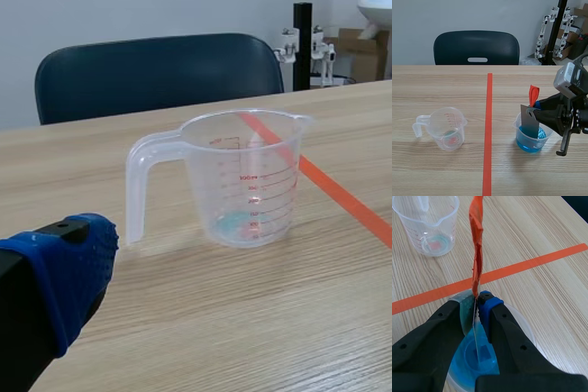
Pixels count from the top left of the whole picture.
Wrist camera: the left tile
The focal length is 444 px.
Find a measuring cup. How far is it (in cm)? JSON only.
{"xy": [230, 174], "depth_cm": 29.9}
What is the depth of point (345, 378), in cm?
23.4
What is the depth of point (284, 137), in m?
0.340
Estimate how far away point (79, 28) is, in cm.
191.4
